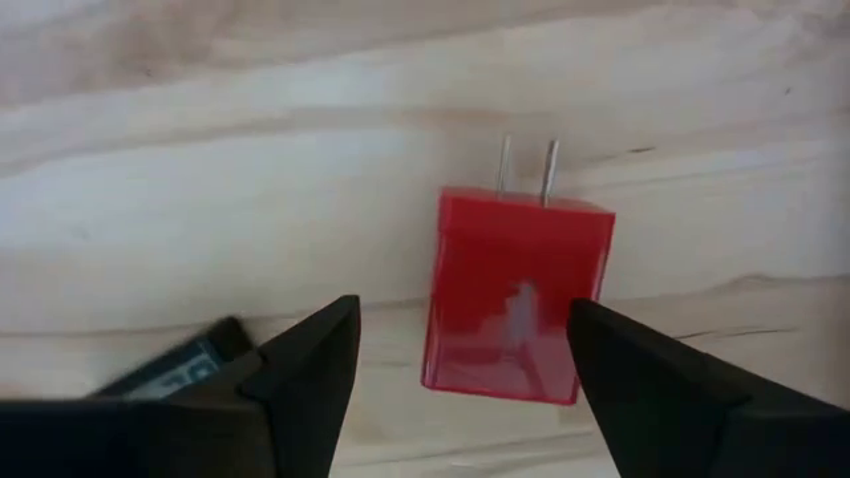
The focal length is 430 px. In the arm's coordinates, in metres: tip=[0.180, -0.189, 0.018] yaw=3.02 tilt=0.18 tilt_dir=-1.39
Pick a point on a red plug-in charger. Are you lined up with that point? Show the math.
Red plug-in charger: at (494, 292)
Spot straight below the gripper: (463, 273)
Offset right in the picture ≈ 0.006 m
Offset up in the picture ≈ 0.006 m, after correcting for the viewing angle (in raw pixels, the point is below the landing spot)
Picture right, in the arm's axes = (cos(yaw), sin(yaw)) = (cos(3.02), sin(3.02)) = (-0.993, 0.121)
Picture up, in the arm's axes = (-sin(yaw), cos(yaw)) = (-0.121, -0.993)
Move = offset right × picture right + offset up × picture up = 0.006 × (-0.993, 0.121) + 0.006 × (-0.121, -0.993) = (-0.007, -0.005) m
Target = tip + move = (0.180, -0.189) + (-0.007, -0.005) = (0.173, -0.194) m
Distance to move = √((-0.007)² + (-0.005)²) = 0.009 m
Lined up (within 0.02 m)? 0.009 < 0.02, so yes
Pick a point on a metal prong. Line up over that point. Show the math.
Metal prong: at (553, 144)
Spot straight below the gripper: (463, 273)
Offset right in the picture ≈ 0.027 m
Offset up in the picture ≈ 0.043 m
Picture right, in the arm's axes = (cos(yaw), sin(yaw)) = (cos(3.02), sin(3.02)) = (-0.993, 0.121)
Picture up, in the arm's axes = (-sin(yaw), cos(yaw)) = (-0.121, -0.993)
Move = offset right × picture right + offset up × picture up = 0.027 × (-0.993, 0.121) + 0.043 × (-0.121, -0.993) = (-0.032, -0.039) m
Target = tip + move = (0.180, -0.189) + (-0.032, -0.039) = (0.148, -0.228) m
Distance to move = √((-0.032)² + (-0.039)²) = 0.050 m
Lined up before the move (within 0.02 m)? 0.050 ≥ 0.02, so no
